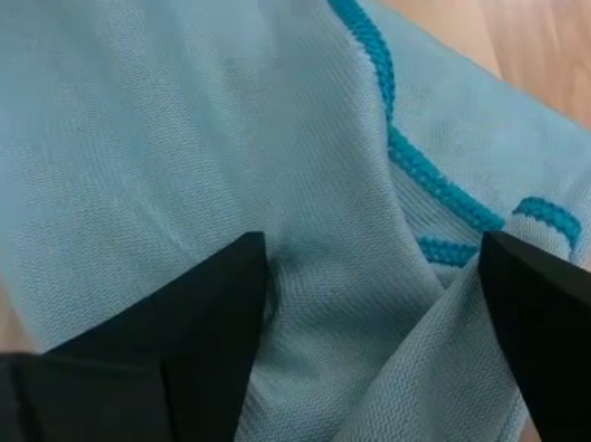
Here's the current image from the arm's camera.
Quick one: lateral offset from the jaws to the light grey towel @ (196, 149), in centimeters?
Left: 4.0 cm
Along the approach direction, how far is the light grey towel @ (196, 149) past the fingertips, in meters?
Approx. 0.017 m
